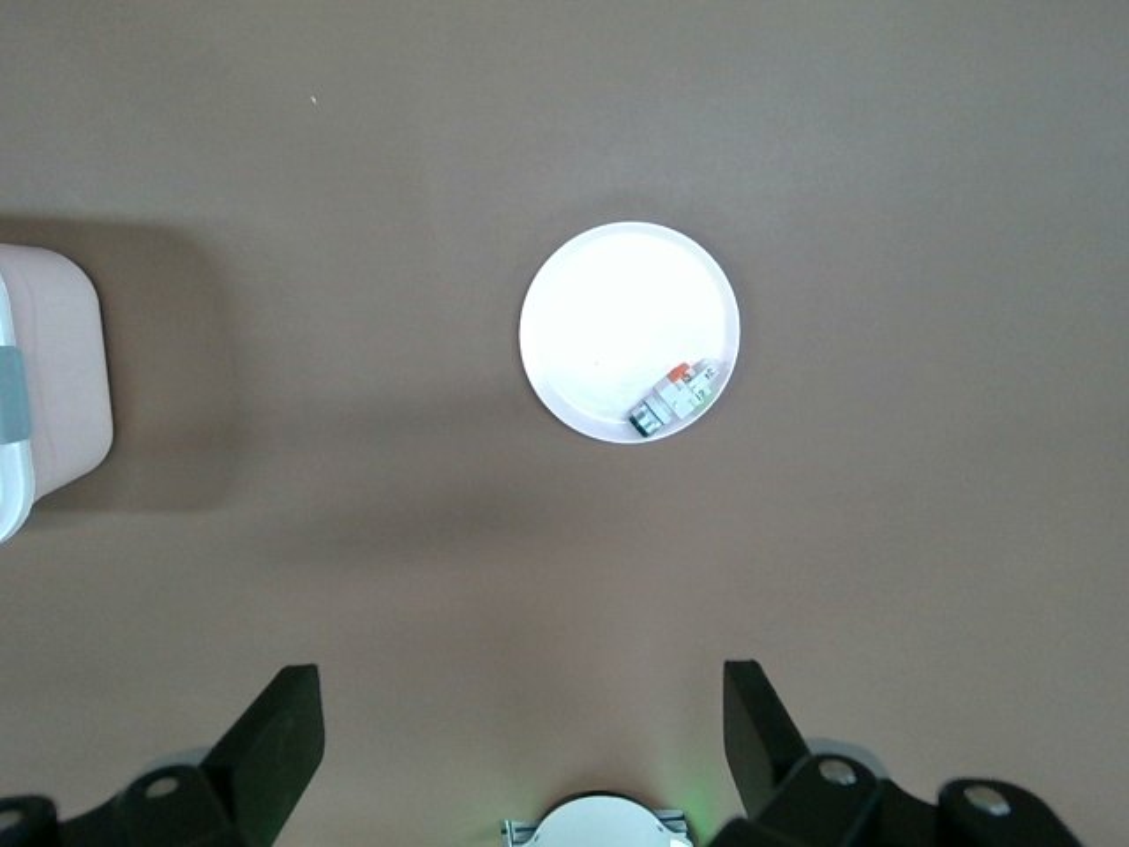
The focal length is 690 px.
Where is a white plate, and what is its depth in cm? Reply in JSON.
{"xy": [609, 309], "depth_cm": 58.2}
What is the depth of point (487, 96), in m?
0.55
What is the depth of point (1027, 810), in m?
0.09
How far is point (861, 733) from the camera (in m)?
0.67
